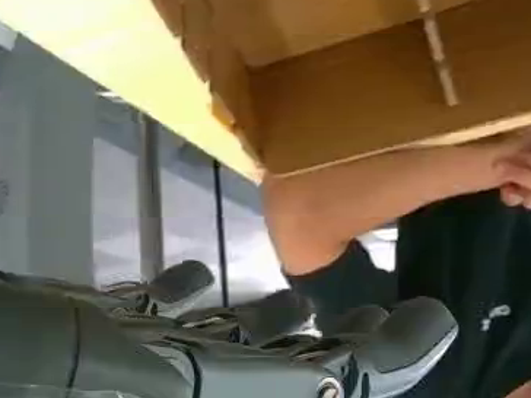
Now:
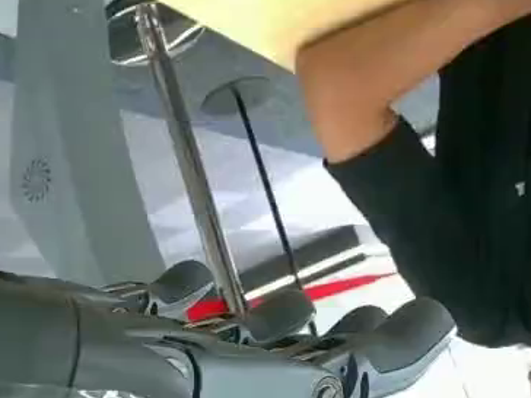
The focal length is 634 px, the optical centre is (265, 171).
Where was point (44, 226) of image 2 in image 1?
out of view
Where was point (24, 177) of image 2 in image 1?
out of view
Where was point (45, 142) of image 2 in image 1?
[10, 165]
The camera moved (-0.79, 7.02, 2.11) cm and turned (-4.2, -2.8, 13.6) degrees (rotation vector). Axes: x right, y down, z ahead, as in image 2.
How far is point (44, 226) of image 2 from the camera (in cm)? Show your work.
Same point in image 1: out of view, so can't triangulate
Depth ≈ 131.3 cm
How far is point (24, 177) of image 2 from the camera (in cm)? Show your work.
Same point in image 1: out of view, so can't triangulate
Depth ≈ 135.1 cm
